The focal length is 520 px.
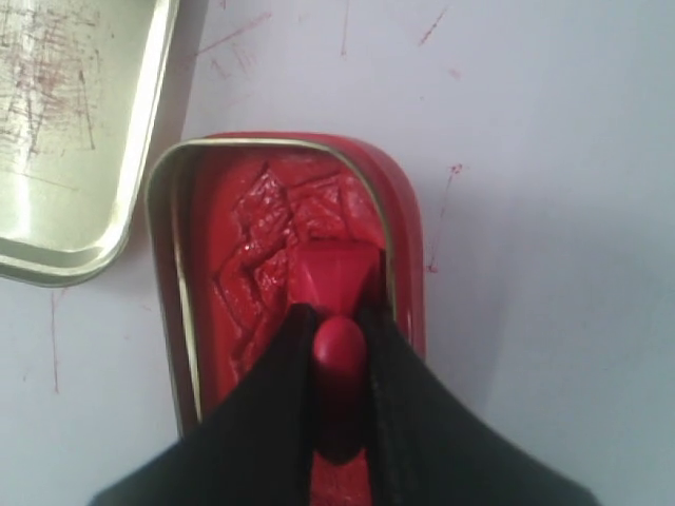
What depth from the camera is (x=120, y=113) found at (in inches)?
7.11

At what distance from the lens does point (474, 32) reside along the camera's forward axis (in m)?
0.182

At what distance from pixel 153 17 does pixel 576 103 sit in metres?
0.150

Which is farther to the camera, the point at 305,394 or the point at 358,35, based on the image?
the point at 358,35

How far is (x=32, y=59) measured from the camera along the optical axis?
178 millimetres

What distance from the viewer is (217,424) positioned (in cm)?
7.5

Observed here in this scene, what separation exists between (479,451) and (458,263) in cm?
12.6

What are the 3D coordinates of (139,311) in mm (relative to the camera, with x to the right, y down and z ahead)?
(-70, 30, 187)

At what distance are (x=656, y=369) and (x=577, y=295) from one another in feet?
0.138

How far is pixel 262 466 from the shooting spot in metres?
0.066

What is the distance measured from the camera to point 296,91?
0.598 ft

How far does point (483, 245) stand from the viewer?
190 millimetres

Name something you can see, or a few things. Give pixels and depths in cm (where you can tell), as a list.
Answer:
- white table (548, 158): 18.7 cm
- oblong red tin (406, 242)
- red stamp (335, 276): 11.5 cm

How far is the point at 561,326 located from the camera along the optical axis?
0.194 metres

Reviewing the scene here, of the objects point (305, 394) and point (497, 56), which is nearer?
point (305, 394)

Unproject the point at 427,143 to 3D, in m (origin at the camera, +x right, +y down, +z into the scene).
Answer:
(0.033, -0.030, 0.186)
